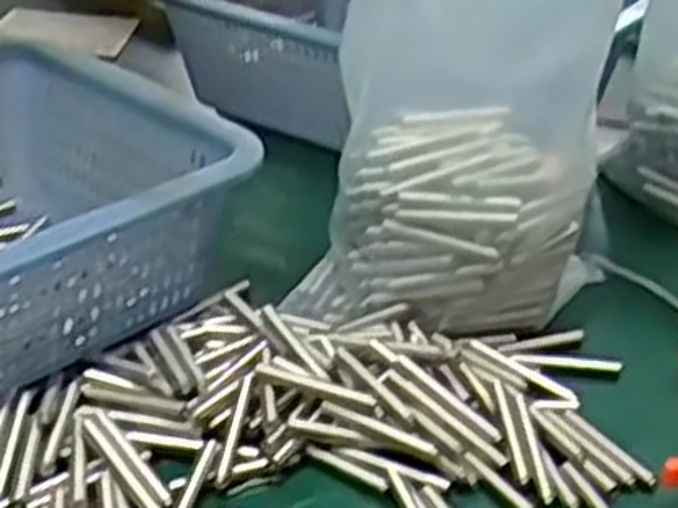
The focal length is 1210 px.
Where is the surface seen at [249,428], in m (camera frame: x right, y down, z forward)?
(-0.040, 0.078, 0.540)

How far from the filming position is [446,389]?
55.9cm

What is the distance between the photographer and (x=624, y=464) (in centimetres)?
53.6

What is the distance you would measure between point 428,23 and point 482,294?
5.28 inches

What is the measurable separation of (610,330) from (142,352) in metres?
0.282

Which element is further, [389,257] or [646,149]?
[646,149]

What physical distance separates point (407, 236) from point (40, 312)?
0.591 feet

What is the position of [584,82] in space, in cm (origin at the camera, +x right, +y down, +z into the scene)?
(12.6, -8.8, 62.2)

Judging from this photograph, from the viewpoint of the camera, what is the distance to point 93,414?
543 mm

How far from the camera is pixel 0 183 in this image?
29.20 inches

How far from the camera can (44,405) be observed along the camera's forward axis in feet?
1.810

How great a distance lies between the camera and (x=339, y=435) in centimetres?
53.6

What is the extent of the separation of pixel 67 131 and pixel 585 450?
1.158ft

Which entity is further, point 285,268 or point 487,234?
point 285,268

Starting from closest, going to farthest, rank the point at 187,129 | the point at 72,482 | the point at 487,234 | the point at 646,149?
the point at 72,482 < the point at 487,234 < the point at 187,129 < the point at 646,149

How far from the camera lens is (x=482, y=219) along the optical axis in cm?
57.6

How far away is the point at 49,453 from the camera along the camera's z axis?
0.528 m

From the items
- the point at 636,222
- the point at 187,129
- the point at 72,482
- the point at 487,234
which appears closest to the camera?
the point at 72,482

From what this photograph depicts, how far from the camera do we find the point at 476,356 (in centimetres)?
58.5

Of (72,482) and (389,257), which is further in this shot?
(389,257)

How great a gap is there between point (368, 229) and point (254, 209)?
0.289 metres

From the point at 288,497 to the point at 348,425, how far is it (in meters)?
0.041

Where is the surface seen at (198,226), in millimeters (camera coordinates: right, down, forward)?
(-71, -14, 614)
